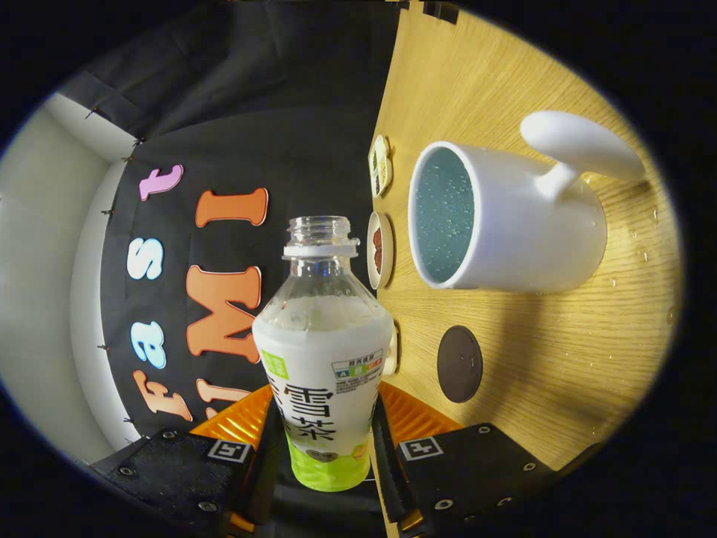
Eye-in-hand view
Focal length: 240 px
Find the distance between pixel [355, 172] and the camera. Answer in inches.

Approx. 33 inches

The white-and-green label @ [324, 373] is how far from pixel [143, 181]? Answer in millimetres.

Approx. 1416 millimetres

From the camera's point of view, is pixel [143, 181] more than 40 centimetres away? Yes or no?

Yes

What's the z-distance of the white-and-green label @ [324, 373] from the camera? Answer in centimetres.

Approx. 8 centimetres

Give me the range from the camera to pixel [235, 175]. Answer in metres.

Approx. 0.81 metres

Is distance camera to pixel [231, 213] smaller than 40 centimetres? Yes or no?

No

